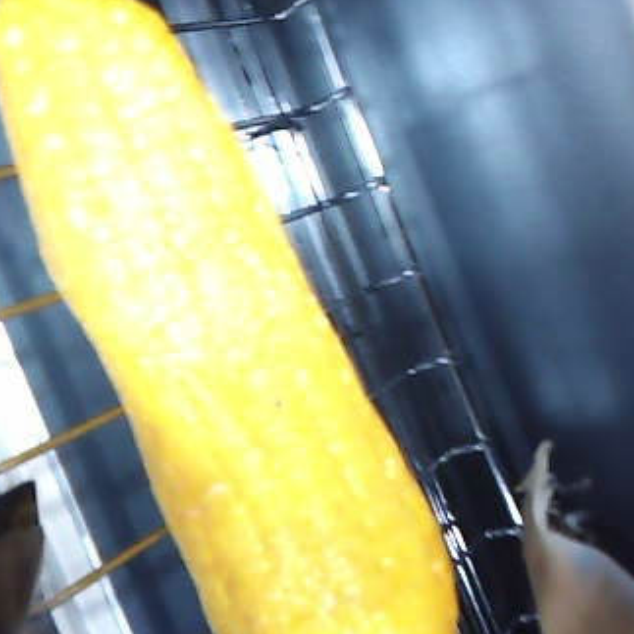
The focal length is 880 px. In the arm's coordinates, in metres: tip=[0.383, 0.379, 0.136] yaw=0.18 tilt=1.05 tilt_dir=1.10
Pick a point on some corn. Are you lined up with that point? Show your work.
Corn: pixel (216, 375)
Where the gripper would land if it went straight down: (289, 505)
Error right in the picture ≈ -0.011 m
Error up in the picture ≈ 0.019 m
Picture right, in the arm's axes = (cos(yaw), sin(yaw)) = (cos(0.18), sin(0.18)) = (0.984, 0.179)
Picture up, in the arm's axes = (-sin(yaw), cos(yaw)) = (-0.179, 0.984)
Move = error right × picture right + error up × picture up = -0.011 × (0.984, 0.179) + 0.019 × (-0.179, 0.984) = (-0.014, 0.017) m
New position = tip + move = (0.383, 0.379) + (-0.014, 0.017) = (0.369, 0.396) m
Distance to move = √((-0.014)² + 0.017²) = 0.022 m
Lined up (within 0.02 m)? 0.022 ≥ 0.02, so no
